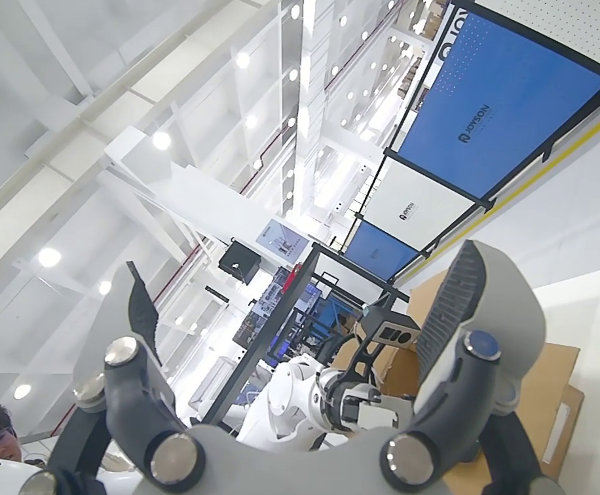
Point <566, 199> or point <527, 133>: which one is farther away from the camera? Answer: point <527, 133>
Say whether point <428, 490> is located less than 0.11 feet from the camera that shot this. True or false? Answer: false
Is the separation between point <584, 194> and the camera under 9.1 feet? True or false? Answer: true
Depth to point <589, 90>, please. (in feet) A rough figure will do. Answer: 6 feet
